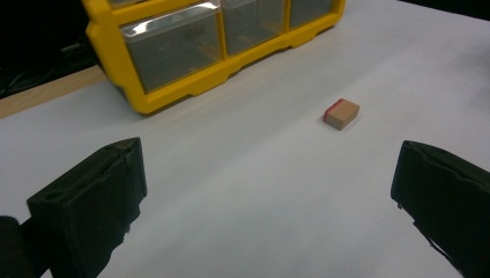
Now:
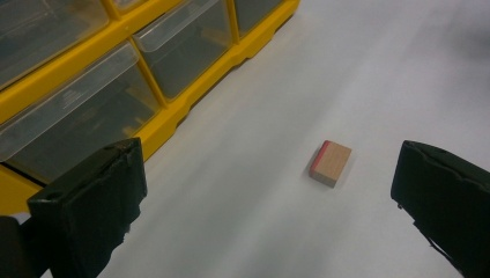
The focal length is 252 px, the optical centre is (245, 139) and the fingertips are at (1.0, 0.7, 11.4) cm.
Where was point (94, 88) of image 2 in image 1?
[190, 18]
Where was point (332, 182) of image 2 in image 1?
[340, 123]
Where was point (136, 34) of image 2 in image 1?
out of view
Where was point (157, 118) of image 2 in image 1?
[216, 65]
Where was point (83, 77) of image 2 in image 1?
[186, 10]
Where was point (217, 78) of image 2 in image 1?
[266, 53]
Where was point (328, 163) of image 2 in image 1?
[340, 110]
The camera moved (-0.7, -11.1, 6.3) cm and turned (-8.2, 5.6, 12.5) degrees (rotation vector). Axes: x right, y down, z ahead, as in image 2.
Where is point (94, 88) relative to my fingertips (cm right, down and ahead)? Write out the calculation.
Same point in image 1: (190, 18)
Lens distortion: small
Corrected for the turn = (190, 18) rotated by (8.2, -5.6, -12.5) degrees = (126, -15)
Parallax in y = -15 − 88 = -103 px
Pixels from centre = -15 − 139 = -154 px
Depth = (focal length × move down − pixels from centre × move ahead) / parallax = (252 × (-11.1) − (-154) × 6.3) / (-103) = (-2797.2 − (-970.2)) / (-103) = -1827 / (-103) = 17.7 cm
Right of the camera = (x − centre x) × depth / focal length = (94 − 245) × 17.7 / 252 = -10.6 cm
Down from the camera = (y − centre y) × depth / focal length = (88 − 139) × 17.7 / 252 = -3.6 cm
Offset = (right, down, depth) − fingertips = (-10.6, -3.6, 17.7) − (1.0, 0.7, 11.4) = (-11.6, -4.3, 6.3) cm
Between the fingers? no
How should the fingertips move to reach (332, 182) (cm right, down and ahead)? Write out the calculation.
Same point in image 1: (340, 123)
Lens distortion: small
Corrected for the turn = (340, 123) rotated by (8.2, -5.6, -12.5) degrees = (305, 70)
Parallax in y = 70 − 182 = -112 px
Pixels from centre = 70 − 139 = -69 px
Depth = (focal length × move down − pixels from centre × move ahead) / parallax = (252 × (-11.1) − (-69) × 6.3) / (-112) = (-2797.2 − (-434.7)) / (-112) = -2362.5 / (-112) = 21.1 cm
Right of the camera = (x − centre x) × depth / focal length = (332 − 245) × 21.1 / 252 = 7.3 cm
Down from the camera = (y − centre y) × depth / focal length = (182 − 139) × 21.1 / 252 = 3.6 cm
Offset = (right, down, depth) − fingertips = (7.3, 3.6, 21.1) − (1.0, 0.7, 11.4) = (6.3, 2.9, 9.7) cm
Between the fingers? no
